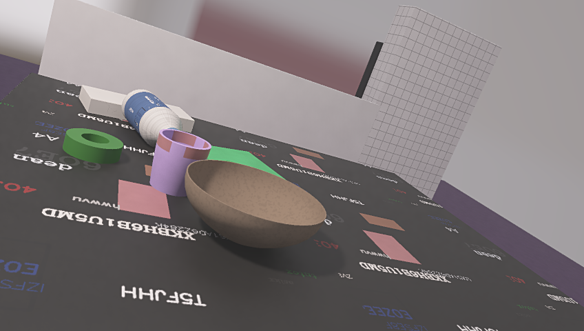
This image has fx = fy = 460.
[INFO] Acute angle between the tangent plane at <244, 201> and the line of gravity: 54 degrees
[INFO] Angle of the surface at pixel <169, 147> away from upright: 2 degrees
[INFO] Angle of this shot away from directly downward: 76 degrees
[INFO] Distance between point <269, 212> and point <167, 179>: 122mm
